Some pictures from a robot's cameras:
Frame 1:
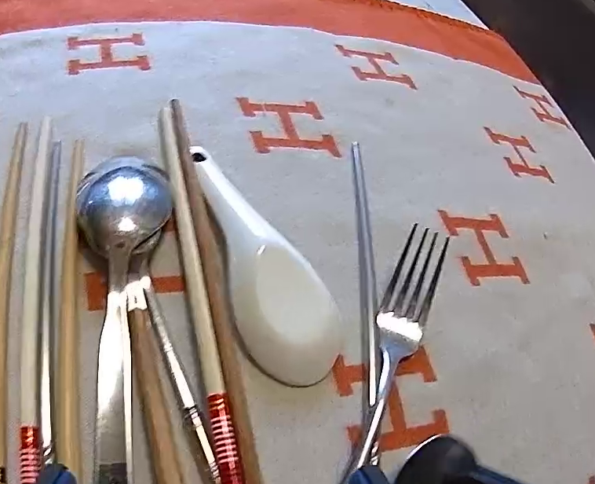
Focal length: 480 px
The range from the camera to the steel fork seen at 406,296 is 214mm.
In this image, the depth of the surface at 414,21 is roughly 401mm.
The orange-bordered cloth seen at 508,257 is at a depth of 254mm.
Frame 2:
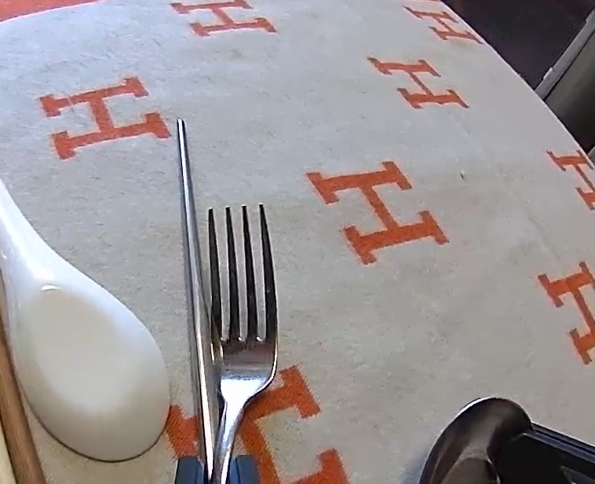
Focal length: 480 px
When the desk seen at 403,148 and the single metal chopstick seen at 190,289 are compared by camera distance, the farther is the desk.
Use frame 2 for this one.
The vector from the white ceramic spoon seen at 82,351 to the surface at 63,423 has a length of 21mm.
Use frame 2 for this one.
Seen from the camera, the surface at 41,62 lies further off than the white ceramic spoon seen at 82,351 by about 86mm.
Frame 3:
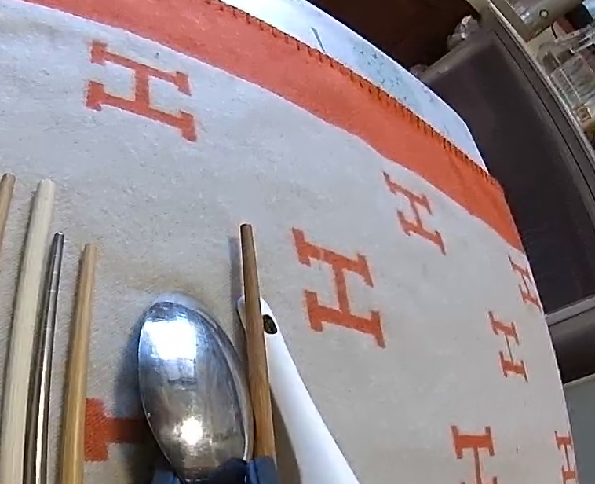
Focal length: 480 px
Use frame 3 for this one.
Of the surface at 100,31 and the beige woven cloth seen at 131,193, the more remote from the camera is the surface at 100,31.
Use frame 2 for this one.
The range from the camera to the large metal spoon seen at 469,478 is 137mm.
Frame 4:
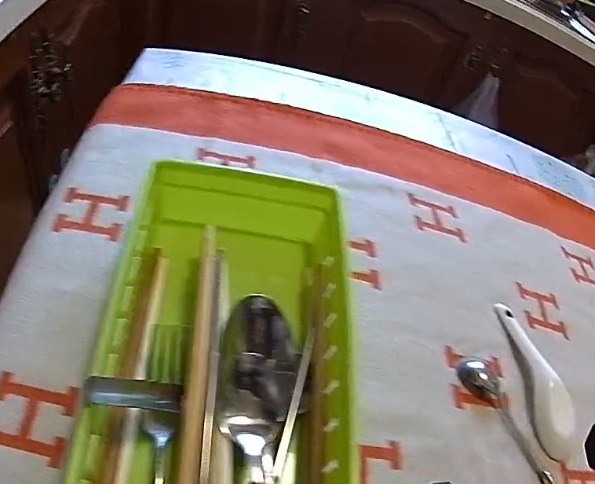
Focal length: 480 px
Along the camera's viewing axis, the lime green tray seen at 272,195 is 310mm out.
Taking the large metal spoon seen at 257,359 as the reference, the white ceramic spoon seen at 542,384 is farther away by 61mm.
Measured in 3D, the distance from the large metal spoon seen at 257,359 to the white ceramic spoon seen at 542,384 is 202mm.
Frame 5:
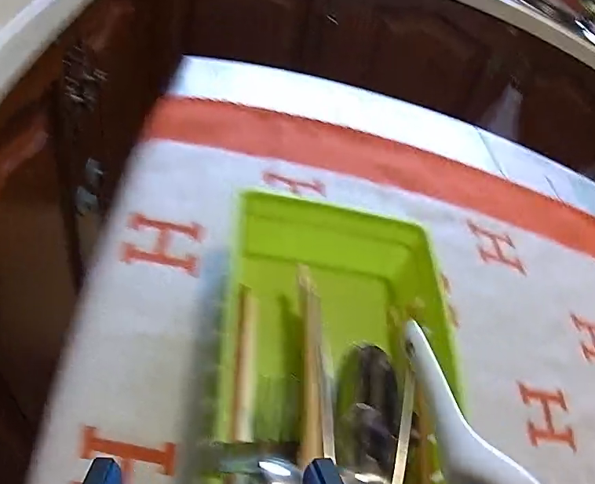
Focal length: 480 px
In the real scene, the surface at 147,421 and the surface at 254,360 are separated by 67mm, point to point.
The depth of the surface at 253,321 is 265mm.
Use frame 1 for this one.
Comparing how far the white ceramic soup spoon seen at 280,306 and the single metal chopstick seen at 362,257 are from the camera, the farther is the single metal chopstick.
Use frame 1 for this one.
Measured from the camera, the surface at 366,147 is 267mm away.
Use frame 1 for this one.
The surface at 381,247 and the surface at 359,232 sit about 13mm from each other.
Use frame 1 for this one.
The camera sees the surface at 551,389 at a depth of 214mm.
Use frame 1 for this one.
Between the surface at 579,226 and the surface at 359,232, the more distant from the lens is the surface at 579,226.
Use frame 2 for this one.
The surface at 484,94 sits 290mm from the camera.
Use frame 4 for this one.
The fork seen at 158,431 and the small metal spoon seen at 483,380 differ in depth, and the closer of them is the fork.
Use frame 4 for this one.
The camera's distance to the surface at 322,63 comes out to 960mm.
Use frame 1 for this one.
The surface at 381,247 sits 227mm from the camera.
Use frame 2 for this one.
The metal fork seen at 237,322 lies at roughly 149mm from the camera.
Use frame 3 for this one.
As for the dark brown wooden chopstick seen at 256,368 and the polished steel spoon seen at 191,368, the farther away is the dark brown wooden chopstick.
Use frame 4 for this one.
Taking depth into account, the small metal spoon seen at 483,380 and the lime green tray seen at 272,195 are 180mm apart.
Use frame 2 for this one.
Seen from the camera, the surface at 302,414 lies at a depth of 142mm.
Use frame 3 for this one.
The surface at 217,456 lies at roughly 114mm from the camera.
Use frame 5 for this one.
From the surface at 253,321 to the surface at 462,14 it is 862mm.
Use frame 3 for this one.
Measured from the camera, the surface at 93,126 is 159mm away.
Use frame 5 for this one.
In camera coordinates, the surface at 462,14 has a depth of 856mm.
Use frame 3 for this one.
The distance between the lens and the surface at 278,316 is 173mm.
